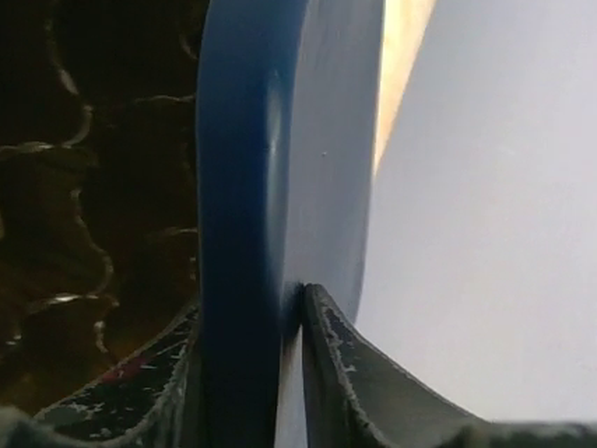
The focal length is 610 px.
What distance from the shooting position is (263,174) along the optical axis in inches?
3.76

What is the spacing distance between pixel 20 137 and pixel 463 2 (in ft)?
1.335

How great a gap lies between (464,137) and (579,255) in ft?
0.395

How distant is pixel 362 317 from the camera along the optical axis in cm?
48.5

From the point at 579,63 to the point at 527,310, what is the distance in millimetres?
184

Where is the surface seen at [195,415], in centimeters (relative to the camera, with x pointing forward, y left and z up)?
(9.5, 1.6, -3.0)

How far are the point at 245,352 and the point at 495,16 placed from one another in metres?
0.447

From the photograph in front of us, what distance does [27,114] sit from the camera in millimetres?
184

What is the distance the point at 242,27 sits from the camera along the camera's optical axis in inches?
3.74

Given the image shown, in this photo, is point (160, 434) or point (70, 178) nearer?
point (160, 434)

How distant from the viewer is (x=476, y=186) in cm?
46.4

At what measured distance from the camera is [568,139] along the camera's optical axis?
441mm

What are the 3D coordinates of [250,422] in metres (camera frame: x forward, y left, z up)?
(0.111, 0.009, -0.036)

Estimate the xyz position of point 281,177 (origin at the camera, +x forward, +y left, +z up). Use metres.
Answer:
(0.098, 0.003, 0.008)

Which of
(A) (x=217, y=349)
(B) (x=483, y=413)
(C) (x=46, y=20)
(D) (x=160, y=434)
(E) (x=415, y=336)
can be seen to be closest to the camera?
(D) (x=160, y=434)

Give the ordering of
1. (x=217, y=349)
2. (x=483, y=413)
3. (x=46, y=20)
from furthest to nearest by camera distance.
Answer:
(x=483, y=413)
(x=46, y=20)
(x=217, y=349)

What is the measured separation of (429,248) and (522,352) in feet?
0.325

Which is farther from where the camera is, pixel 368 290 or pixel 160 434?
pixel 368 290

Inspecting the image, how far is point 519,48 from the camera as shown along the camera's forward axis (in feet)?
1.528

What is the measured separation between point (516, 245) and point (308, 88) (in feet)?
1.223

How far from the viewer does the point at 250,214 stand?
0.098m

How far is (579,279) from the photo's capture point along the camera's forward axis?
424 millimetres

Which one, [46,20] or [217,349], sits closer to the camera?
[217,349]
